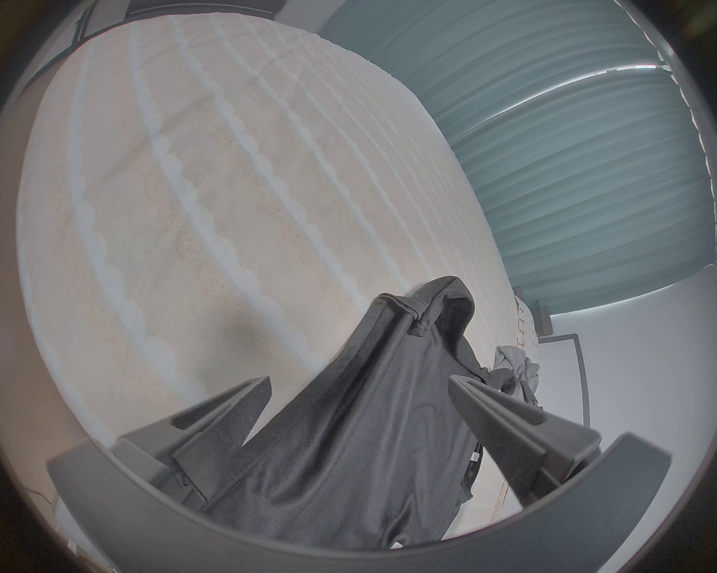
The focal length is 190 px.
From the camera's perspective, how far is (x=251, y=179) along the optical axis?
0.469ft

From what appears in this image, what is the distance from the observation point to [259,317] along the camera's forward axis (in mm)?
130

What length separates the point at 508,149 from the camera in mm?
908

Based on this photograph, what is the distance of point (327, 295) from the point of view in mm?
173

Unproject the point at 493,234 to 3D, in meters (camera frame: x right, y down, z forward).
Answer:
(1.063, -0.407, 1.292)

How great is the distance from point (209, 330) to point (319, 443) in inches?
4.72

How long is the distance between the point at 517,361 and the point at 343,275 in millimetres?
659

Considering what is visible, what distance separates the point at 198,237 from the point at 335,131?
0.777 feet

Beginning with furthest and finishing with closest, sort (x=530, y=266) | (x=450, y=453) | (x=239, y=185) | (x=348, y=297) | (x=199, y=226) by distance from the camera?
1. (x=530, y=266)
2. (x=450, y=453)
3. (x=348, y=297)
4. (x=239, y=185)
5. (x=199, y=226)

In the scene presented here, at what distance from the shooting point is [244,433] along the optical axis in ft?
0.211

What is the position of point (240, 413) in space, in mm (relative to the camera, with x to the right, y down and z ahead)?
(-49, 53, 64)

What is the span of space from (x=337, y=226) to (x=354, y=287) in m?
0.067

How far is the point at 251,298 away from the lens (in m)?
0.129

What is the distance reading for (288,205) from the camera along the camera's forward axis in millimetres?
164

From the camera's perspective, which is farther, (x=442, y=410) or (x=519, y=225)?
(x=519, y=225)

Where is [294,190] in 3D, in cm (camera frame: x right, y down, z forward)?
(-6.2, -9.3, 17.1)

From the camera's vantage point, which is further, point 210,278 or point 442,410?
point 442,410

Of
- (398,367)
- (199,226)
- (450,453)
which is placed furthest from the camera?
(450,453)

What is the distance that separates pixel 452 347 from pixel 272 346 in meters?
0.274

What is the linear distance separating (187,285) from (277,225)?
0.085 meters

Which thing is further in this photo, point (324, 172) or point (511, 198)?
point (511, 198)

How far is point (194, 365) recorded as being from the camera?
94 mm

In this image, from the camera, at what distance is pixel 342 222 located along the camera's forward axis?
204mm
